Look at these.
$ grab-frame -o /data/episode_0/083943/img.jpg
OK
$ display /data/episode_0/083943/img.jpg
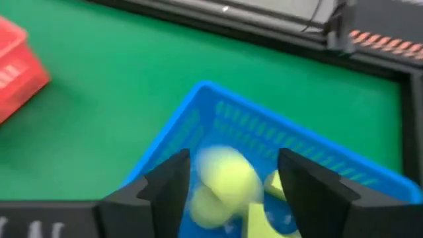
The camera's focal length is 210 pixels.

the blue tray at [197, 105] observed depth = 14.8 cm
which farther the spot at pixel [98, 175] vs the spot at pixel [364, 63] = the spot at pixel [364, 63]
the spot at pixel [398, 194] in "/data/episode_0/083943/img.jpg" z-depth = 12.5 cm
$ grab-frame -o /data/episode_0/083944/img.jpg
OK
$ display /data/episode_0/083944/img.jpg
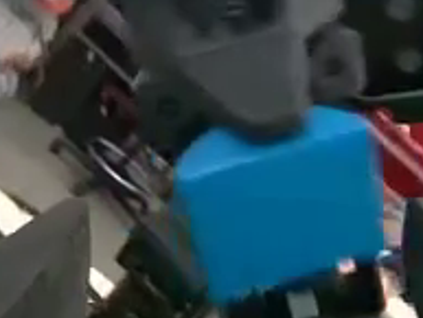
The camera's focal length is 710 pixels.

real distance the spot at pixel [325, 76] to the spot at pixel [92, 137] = 376.2 cm
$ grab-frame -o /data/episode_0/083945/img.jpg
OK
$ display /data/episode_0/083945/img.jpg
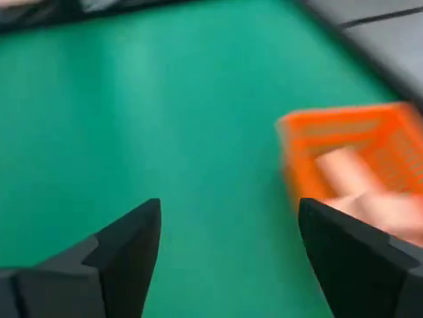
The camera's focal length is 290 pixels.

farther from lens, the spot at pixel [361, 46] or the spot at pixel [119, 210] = the spot at pixel [361, 46]
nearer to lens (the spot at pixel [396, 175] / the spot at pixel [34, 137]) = the spot at pixel [396, 175]
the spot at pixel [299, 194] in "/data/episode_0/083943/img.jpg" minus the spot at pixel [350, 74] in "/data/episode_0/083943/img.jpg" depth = -14.0 cm
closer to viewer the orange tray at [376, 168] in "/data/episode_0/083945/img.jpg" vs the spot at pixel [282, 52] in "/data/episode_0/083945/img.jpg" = the orange tray at [376, 168] in "/data/episode_0/083945/img.jpg"
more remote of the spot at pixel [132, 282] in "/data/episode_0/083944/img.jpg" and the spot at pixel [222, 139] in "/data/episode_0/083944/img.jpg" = the spot at pixel [132, 282] in "/data/episode_0/083944/img.jpg"
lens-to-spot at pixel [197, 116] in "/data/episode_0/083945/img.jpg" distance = 32.3 cm
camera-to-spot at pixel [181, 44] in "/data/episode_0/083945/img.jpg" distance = 40.9 cm
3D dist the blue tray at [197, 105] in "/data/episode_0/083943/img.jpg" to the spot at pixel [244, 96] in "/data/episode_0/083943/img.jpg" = 7.5 cm
